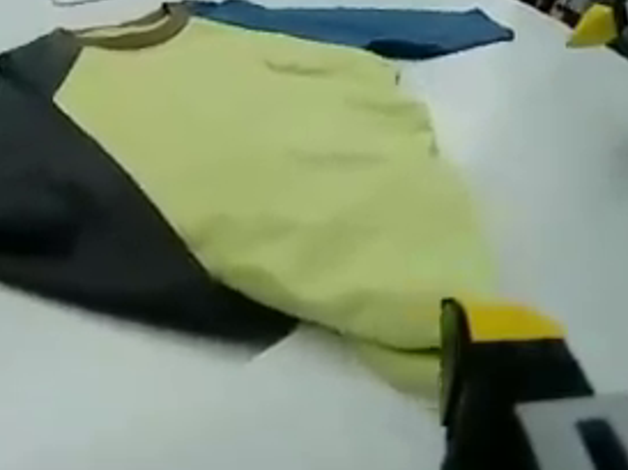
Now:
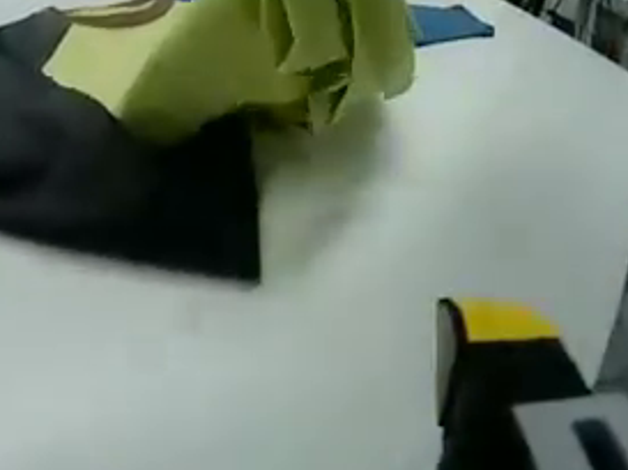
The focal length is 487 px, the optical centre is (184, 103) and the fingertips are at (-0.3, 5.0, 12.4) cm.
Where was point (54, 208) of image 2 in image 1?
[71, 252]
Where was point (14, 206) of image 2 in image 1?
[27, 251]
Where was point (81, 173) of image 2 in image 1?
[96, 209]
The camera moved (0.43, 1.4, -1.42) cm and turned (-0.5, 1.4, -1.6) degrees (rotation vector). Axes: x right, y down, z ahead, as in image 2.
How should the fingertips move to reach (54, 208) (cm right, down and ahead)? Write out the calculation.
Match in image 1: (71, 252)
Lens distortion: small
With the camera's turn undone = (71, 252) rotated by (0.5, -1.4, 1.6) degrees = (55, 245)
Parallax in y = 245 − 208 = 37 px
Pixels from centre = 245 − 103 = 142 px
Depth = (focal length × move down − pixels from centre × move ahead) / parallax = (487 × 1.4 − 142 × (-1.42)) / 37 = (681.8 − (-201.64)) / 37 = 883.44 / 37 = 23.9 cm
Right of the camera ≈ -6.7 cm
Down from the camera ≈ 5.4 cm
From the fingertips = (right, down, depth) − fingertips = (-6.7, 5.4, 23.9) − (-0.3, 5.0, 12.4) = (-6.4, 0.4, 11.5) cm
Would the fingertips close on that exact spot? no
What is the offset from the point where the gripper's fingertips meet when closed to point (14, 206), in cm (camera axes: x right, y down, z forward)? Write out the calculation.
Match in image 1: (27, 251)
Lens distortion: too large to triangulate
Estimated depth ≈ 23.8 cm
Right of the camera ≈ -8.8 cm
Down from the camera ≈ 5.3 cm
From the fingertips = (right, down, depth) − fingertips = (-8.8, 5.3, 23.8) − (-0.3, 5.0, 12.4) = (-8.5, 0.3, 11.4) cm
Would the fingertips close on that exact spot? no
